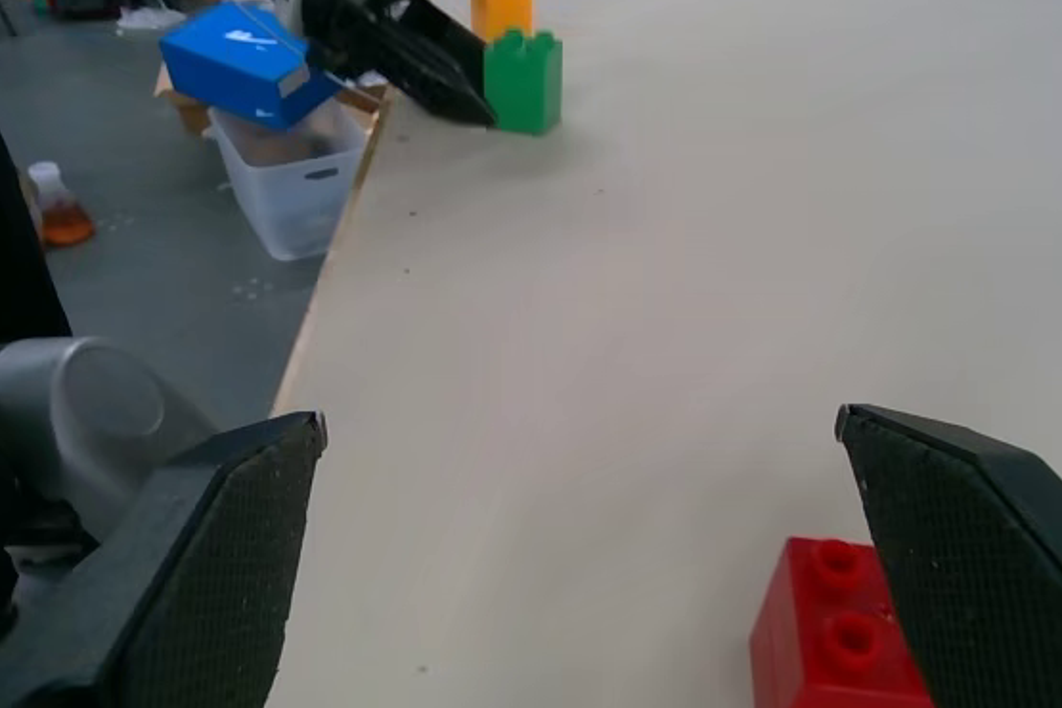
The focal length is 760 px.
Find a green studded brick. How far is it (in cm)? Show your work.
Location: (521, 66)
Opposite edges: (523, 35), (523, 132)
Apparent span = 132 - 35 = 97 px
Actual span ≈ 4.4 cm
Depth = focal length * actual span / apparent span = 760 * 4.4 / 97 = 34.5 cm
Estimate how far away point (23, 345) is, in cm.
40.1
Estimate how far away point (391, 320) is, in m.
0.259
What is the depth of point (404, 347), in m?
0.249
